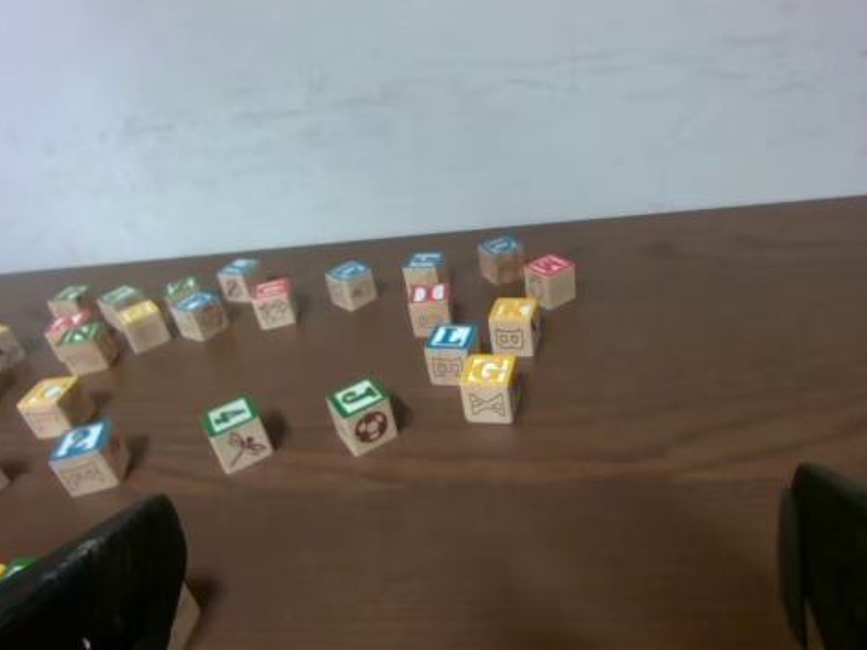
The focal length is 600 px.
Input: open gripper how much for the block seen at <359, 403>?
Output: around 3.4 cm
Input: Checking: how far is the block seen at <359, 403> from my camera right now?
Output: around 35.0 cm
